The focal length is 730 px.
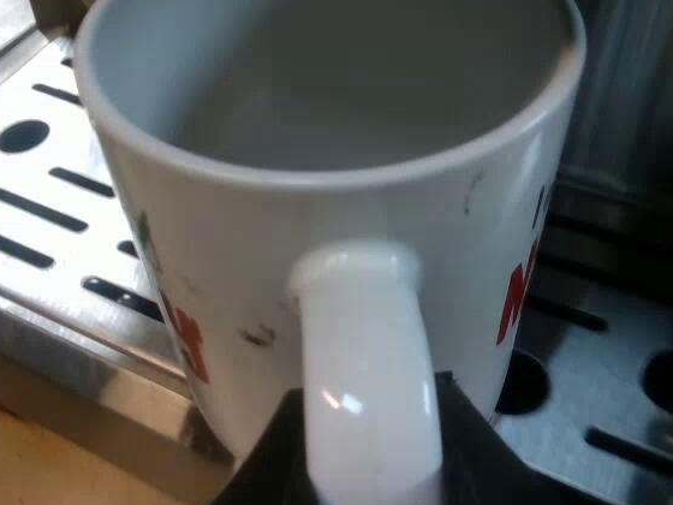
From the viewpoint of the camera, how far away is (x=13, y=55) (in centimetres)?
31.2

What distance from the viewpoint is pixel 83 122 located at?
27.4cm

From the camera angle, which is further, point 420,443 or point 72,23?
point 72,23

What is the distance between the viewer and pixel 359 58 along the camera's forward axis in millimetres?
179

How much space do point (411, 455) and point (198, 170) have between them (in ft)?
0.164

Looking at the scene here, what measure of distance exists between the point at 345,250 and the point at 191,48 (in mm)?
75

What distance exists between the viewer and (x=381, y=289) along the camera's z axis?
0.102m

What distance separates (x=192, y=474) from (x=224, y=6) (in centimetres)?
12.2

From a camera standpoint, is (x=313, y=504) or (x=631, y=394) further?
(x=631, y=394)

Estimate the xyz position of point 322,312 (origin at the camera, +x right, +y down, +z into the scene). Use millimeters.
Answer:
(-2, 8, 100)

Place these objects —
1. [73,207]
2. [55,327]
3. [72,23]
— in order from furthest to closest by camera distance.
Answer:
[72,23]
[73,207]
[55,327]

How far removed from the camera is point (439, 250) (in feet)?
0.389

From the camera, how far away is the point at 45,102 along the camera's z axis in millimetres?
283

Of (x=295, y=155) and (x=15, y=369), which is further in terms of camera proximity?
(x=15, y=369)

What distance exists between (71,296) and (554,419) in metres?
0.141

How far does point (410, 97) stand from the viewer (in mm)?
183

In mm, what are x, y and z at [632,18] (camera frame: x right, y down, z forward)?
(74, -59, 185)

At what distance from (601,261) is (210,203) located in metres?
0.145

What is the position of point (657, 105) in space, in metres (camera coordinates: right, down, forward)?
(0.087, -0.040, 0.200)

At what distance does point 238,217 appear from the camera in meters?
0.108

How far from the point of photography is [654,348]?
19.4 cm

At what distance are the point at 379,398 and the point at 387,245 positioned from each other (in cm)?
2.8

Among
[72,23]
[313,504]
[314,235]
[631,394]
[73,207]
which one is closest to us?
[313,504]
